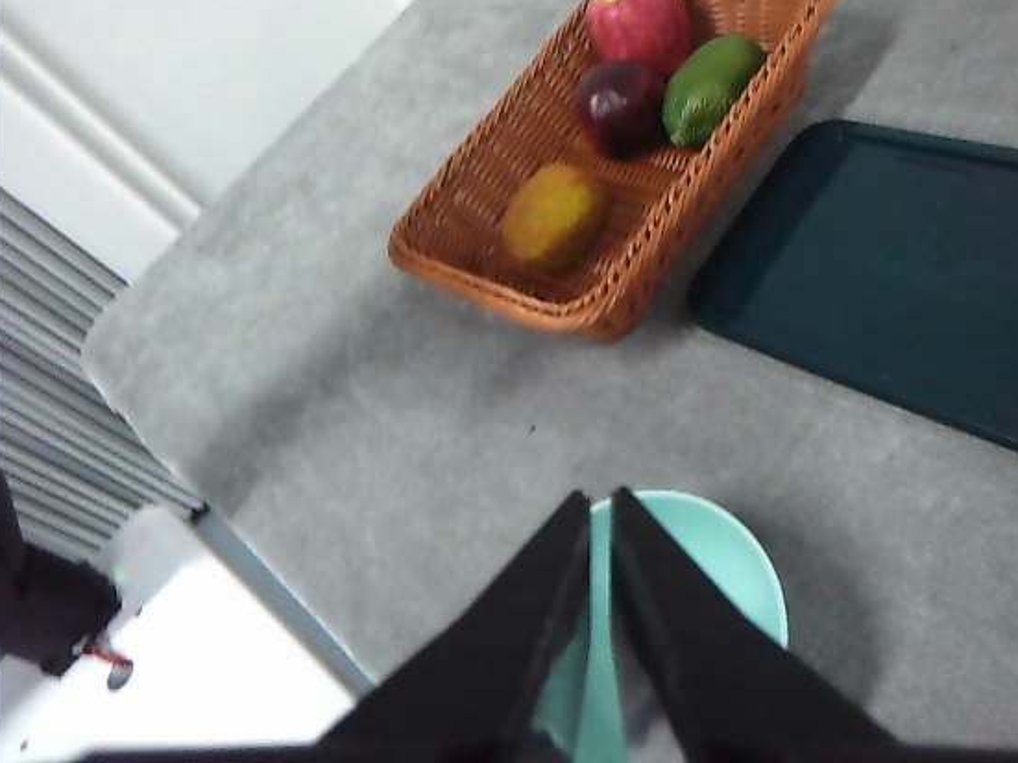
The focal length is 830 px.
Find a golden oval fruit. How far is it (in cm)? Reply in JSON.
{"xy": [555, 217], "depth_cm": 49.7}
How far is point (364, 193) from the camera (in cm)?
69.4
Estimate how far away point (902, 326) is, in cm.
41.6
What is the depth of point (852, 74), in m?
0.538
